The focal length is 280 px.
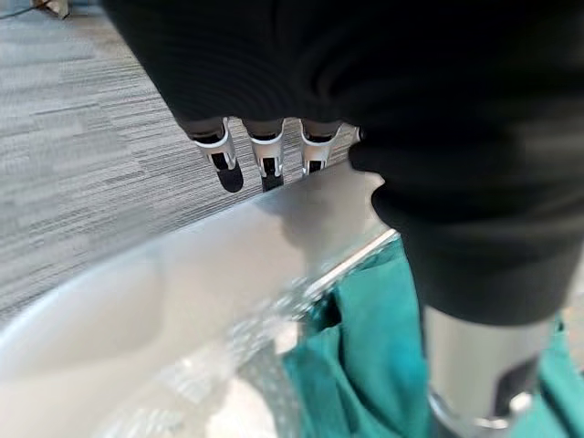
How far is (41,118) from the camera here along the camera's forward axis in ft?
2.00

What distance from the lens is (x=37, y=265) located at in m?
0.49

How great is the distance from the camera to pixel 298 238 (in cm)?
13.1

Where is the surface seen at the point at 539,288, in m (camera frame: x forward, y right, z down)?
(0.061, 0.052, 0.011)

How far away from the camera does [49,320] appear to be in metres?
0.07

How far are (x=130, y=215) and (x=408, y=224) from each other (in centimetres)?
64.0

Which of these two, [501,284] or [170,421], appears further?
[170,421]

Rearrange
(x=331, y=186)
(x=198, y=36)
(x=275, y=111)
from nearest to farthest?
(x=198, y=36), (x=275, y=111), (x=331, y=186)

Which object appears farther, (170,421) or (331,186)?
(331,186)

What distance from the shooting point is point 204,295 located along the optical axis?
0.282 ft

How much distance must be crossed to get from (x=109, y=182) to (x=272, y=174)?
1.863ft

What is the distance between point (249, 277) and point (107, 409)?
0.204ft

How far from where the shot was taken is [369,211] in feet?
0.47

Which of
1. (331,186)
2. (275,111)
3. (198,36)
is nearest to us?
(198,36)

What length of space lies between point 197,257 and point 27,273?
0.59 metres

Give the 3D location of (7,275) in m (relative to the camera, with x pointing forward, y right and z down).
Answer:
(0.469, -0.483, 0.066)

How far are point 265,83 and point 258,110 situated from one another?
0.44 inches

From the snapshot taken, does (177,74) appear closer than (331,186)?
Yes

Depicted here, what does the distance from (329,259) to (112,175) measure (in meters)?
0.64

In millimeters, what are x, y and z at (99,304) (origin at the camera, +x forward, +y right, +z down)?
(76, -53, 18)

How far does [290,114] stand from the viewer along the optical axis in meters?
0.08

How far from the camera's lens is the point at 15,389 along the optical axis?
0.07m

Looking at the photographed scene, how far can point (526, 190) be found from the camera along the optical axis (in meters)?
0.05
